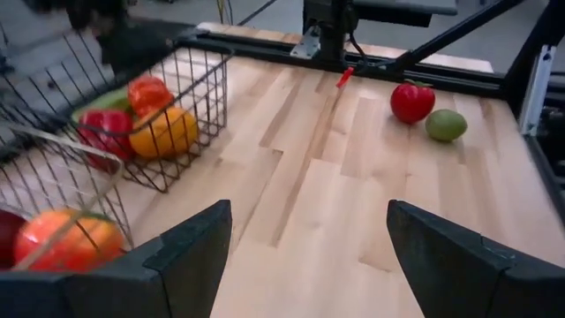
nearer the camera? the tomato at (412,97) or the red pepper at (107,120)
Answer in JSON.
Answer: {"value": "red pepper"}
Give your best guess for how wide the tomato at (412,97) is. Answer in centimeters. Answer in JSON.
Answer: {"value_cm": 6.8}
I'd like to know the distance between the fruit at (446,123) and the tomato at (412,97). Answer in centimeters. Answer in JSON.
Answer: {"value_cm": 6.5}
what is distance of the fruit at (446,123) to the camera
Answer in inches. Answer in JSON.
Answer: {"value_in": 17.1}
